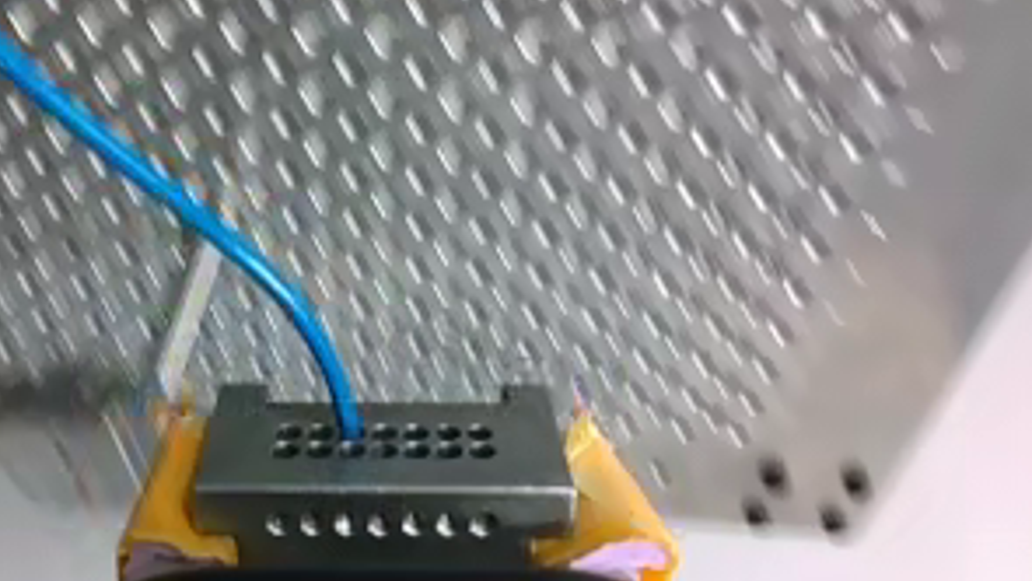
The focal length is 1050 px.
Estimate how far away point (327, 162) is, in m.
0.32
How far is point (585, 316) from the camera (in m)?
0.35
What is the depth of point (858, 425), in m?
0.38
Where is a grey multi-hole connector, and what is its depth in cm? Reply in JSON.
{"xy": [432, 495], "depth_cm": 12.1}
